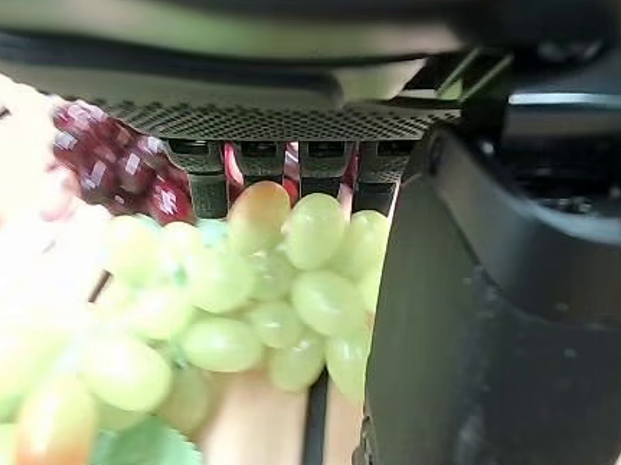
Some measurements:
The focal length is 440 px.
Q: Quick one: depth of pixel (401,210)?
1. 0.156m
2. 0.335m
3. 0.073m
4. 0.717m
A: 3. 0.073m
Q: Quick one: depth of pixel (592,91)?
1. 0.025m
2. 0.057m
3. 0.037m
4. 0.016m
A: 2. 0.057m
Q: Quick one: depth of pixel (260,182)?
1. 0.134m
2. 0.219m
3. 0.082m
4. 0.357m
A: 1. 0.134m
